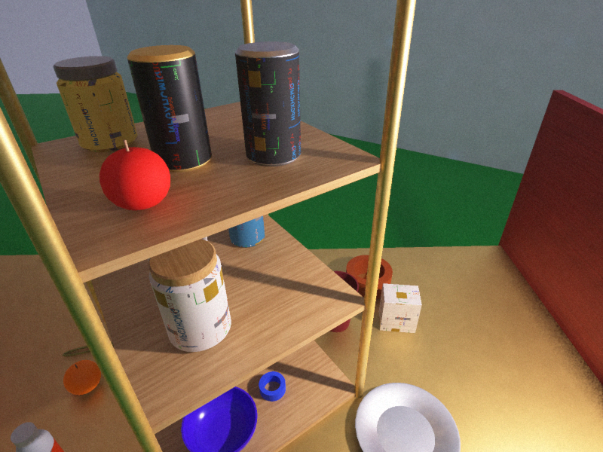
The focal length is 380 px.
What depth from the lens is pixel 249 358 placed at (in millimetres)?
496

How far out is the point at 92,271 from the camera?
295 millimetres

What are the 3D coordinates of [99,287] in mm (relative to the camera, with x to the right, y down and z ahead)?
(-327, 99, 611)

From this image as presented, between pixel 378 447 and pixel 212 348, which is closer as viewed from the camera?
pixel 212 348

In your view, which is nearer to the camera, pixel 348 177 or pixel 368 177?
pixel 348 177

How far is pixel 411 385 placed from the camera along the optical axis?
0.705 m

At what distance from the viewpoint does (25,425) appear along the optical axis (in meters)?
0.552

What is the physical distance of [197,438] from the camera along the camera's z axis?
0.631 meters

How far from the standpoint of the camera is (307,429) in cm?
65.6

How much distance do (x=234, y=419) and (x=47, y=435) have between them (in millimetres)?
281

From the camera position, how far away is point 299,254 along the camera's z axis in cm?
67.2

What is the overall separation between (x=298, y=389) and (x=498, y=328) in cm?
46.4

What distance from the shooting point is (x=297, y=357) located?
0.768 metres

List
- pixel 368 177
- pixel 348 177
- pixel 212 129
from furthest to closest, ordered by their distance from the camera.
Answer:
pixel 368 177 → pixel 212 129 → pixel 348 177

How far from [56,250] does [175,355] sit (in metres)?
0.284

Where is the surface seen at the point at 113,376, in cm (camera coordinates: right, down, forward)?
(-17.1, 13.7, 34.4)

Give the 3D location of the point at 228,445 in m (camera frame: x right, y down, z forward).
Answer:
(-0.120, 0.364, 0.626)

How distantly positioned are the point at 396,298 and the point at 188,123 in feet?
1.864

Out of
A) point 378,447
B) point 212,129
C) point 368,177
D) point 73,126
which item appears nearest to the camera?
point 73,126

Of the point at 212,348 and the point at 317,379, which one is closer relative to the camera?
the point at 212,348

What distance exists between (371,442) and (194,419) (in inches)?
11.86

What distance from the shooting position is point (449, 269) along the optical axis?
0.996 meters

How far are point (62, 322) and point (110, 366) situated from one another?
0.657m
